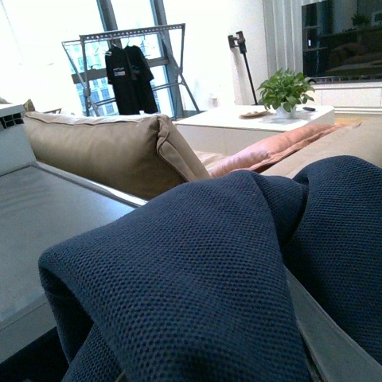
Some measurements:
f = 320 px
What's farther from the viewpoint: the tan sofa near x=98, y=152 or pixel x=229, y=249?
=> The tan sofa near x=98, y=152.
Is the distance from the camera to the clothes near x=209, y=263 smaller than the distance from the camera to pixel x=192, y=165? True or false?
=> True.
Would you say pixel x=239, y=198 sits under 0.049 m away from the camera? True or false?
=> False.
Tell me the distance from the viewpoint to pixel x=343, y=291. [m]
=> 0.080 m.
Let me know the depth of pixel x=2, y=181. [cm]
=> 58.9 cm.
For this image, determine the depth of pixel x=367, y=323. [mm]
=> 76 mm.
